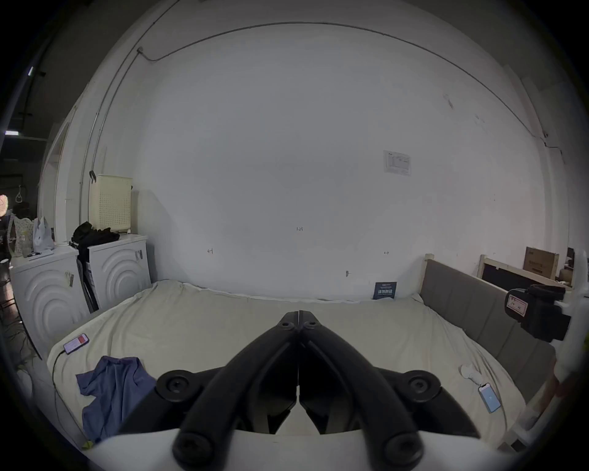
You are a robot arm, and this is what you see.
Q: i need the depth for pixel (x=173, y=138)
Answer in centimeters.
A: about 109.1 cm
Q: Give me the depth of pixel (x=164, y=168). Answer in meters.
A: about 1.126 m
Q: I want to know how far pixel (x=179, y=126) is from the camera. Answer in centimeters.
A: about 107.6 cm
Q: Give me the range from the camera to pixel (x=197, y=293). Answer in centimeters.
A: about 99.1 cm
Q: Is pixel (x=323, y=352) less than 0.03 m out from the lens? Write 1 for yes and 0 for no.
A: 0
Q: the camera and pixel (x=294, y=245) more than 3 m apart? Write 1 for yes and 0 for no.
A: 0
